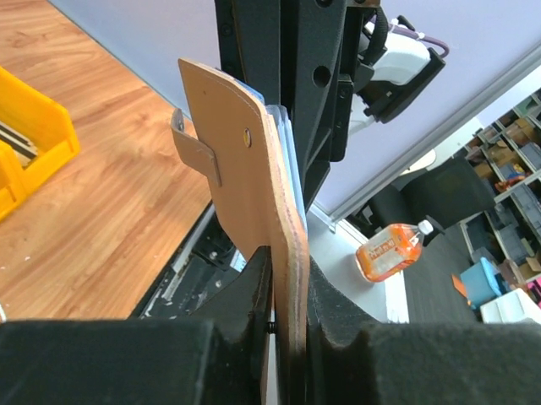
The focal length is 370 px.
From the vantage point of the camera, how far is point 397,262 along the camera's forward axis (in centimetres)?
84.8

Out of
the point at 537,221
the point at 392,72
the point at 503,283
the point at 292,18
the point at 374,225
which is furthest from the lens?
the point at 537,221

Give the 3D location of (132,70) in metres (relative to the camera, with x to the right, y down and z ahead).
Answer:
(-0.323, -0.310, 0.873)

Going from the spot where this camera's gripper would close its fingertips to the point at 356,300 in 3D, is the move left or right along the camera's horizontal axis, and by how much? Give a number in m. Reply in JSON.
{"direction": "right", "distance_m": 0.192}

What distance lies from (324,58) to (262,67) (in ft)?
0.090

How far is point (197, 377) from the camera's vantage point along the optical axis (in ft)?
0.115

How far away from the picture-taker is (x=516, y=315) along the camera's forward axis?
9.713 ft

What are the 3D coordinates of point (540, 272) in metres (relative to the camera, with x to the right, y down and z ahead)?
(2.804, 0.733, 3.600)

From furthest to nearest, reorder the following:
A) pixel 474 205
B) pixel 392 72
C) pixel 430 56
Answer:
pixel 474 205 > pixel 430 56 > pixel 392 72

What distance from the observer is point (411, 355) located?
1.23 inches

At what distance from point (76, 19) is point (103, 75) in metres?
0.234

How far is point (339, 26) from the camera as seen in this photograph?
0.514 ft

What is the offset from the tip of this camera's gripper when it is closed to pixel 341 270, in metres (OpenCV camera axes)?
(0.163, 0.143, 0.719)

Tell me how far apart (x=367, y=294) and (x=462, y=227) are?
4659 mm

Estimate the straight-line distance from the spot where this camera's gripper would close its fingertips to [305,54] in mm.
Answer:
86

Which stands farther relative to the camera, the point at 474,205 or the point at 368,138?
the point at 474,205

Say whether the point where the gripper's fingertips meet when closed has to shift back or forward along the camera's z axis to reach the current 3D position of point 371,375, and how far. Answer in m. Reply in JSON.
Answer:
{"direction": "back", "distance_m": 0.116}

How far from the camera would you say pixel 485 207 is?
2.284 m

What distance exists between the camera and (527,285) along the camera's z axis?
3515mm

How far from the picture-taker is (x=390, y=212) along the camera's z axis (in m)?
2.330

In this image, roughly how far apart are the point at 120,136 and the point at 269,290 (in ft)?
2.100

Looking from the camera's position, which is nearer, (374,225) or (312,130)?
(312,130)

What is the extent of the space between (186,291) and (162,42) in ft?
1.934

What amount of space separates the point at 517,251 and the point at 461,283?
38.84 inches

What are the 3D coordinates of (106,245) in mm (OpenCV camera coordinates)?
(-229, 60, 519)

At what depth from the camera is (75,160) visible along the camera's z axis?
0.572 meters

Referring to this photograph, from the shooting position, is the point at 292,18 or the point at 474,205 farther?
the point at 474,205
